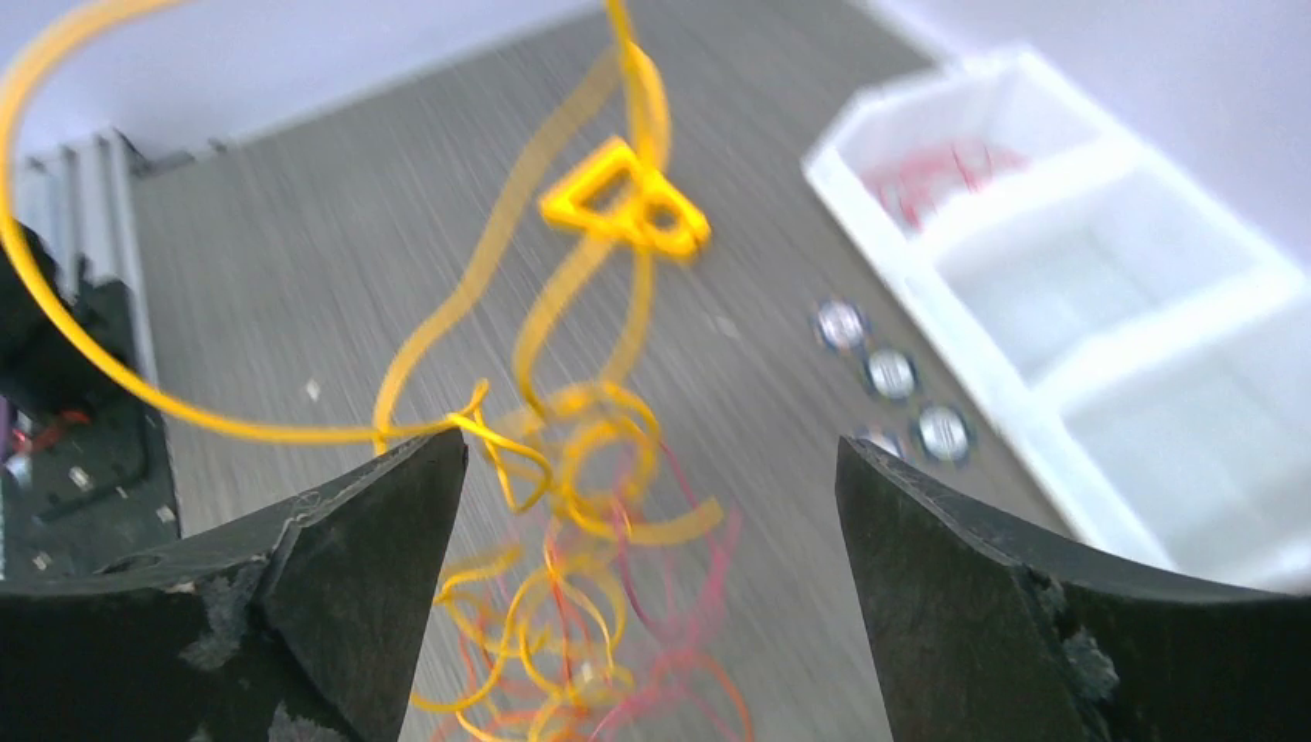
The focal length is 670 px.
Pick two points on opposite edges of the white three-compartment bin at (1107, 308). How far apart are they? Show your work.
Actual span ≈ 18.9 cm
Edge pixels: (988, 416), (1237, 221)
Span in pixels = √((1237 - 988)² + (416 - 221)²) = 316 px
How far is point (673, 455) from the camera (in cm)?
42.3
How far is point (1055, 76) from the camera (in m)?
0.472
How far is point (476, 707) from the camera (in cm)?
35.4
